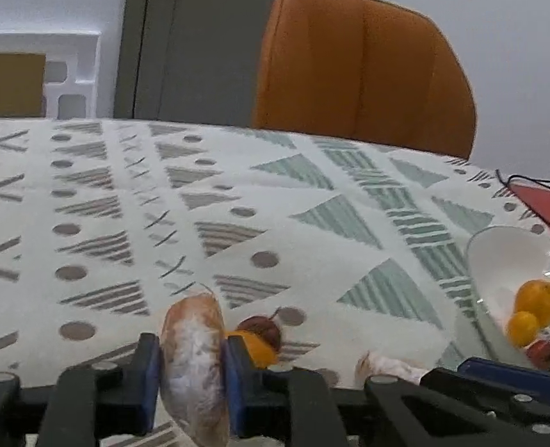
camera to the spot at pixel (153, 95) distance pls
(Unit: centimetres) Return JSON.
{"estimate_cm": 162.4}

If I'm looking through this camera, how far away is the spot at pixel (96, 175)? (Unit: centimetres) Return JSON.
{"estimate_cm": 35.7}

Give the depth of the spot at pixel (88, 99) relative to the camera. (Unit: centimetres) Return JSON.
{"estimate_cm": 152.4}

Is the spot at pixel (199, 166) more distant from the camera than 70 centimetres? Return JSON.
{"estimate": false}

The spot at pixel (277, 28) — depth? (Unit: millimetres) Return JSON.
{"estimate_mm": 666}

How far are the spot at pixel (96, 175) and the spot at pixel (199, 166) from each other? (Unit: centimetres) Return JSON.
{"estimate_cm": 9.1}

